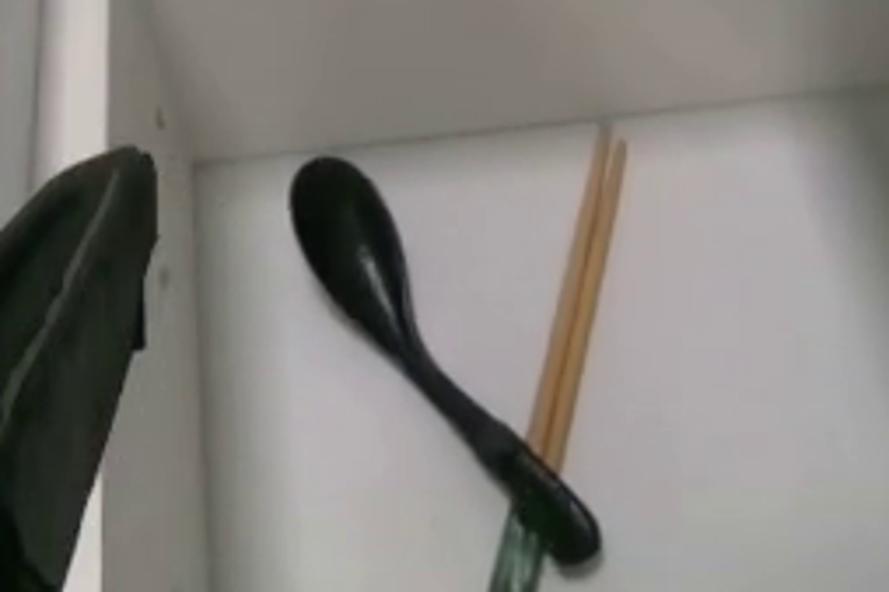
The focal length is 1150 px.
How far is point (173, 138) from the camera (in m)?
0.417
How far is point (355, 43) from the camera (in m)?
0.417
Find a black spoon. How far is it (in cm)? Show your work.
Location: (348, 232)
Edge pixels: (305, 170), (565, 564)
Apparent size = sqrt((565 - 305)^2 + (564 - 170)^2) = 472 px
Actual size: about 17.1 cm
Distance = focal length * actual size / apparent size = 1150 * 17.1 / 472 = 41.7 cm
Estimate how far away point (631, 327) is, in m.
0.424
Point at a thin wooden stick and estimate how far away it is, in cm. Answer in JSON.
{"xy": [589, 208], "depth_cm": 44.8}
